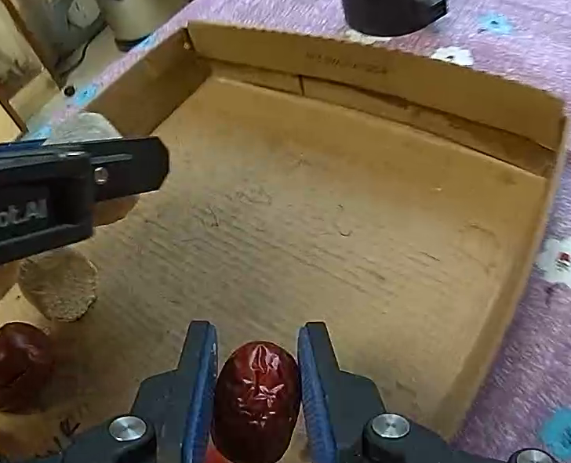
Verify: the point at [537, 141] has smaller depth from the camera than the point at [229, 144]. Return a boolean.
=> true
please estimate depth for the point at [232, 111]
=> approx. 0.246 m
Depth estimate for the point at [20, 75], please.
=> approx. 1.719 m
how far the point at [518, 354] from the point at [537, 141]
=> approx. 0.081 m
